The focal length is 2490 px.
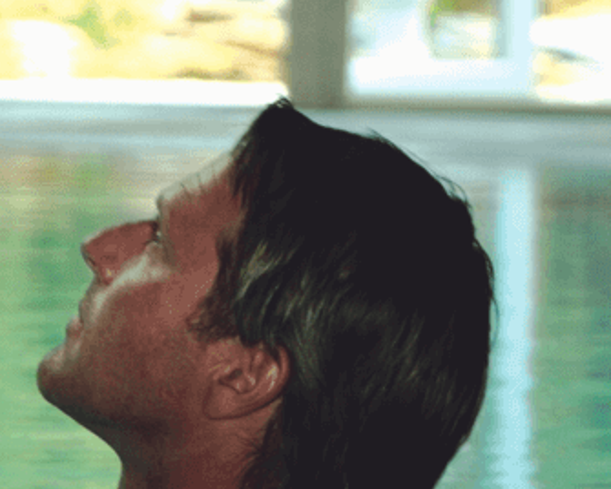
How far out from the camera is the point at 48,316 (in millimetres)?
4730

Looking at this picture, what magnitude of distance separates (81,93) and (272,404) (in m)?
12.3

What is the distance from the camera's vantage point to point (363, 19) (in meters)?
13.3

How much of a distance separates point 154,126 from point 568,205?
185 inches

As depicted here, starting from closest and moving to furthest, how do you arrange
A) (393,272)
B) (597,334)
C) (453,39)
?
1. (393,272)
2. (597,334)
3. (453,39)

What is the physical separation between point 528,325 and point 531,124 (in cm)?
786

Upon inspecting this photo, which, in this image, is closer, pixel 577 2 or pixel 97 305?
pixel 97 305

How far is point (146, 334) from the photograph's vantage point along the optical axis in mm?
1818

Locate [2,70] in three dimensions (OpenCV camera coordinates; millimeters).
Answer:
(-1694, -975, 13881)

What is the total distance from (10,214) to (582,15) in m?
6.90

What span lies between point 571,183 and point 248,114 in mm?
4228

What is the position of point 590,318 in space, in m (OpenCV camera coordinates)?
(0.57, 0.15, 5.03)

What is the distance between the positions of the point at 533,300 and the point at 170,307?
352 centimetres

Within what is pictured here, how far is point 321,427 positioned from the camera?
1789 millimetres

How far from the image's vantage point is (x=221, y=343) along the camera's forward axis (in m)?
1.80

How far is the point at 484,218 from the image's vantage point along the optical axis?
7016 millimetres

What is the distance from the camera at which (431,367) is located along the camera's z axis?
1.79m

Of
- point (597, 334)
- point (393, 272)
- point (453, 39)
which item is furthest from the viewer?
point (453, 39)

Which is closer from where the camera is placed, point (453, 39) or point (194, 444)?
point (194, 444)

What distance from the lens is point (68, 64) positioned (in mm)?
13907

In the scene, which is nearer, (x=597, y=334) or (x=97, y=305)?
(x=97, y=305)

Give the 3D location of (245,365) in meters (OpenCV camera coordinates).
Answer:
(-0.04, 0.09, 1.80)

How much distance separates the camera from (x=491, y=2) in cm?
1340
